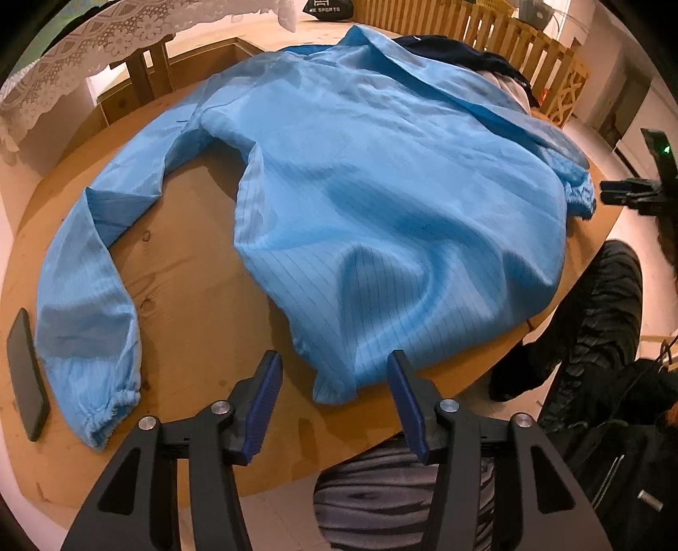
camera to the spot at pixel (143, 324) distance pls
[A] 3 in
[B] 7 in
[C] 11 in
[D] 4 in
[B] 7 in

camera to the spot at pixel (364, 421) distance pls
[A] 3 in
[B] 24 in
[C] 6 in
[D] 12 in
[C] 6 in

camera to the spot at pixel (438, 129) distance pls
[A] 5 in
[B] 11 in
[C] 2 in
[D] 1 in
[B] 11 in

camera to the spot at pixel (234, 166) distance pls
[A] 1 in
[B] 10 in
[C] 2 in
[D] 5 in
[B] 10 in

camera to the spot at pixel (131, 347) distance pls
[A] 2 in
[B] 5 in
[B] 5 in

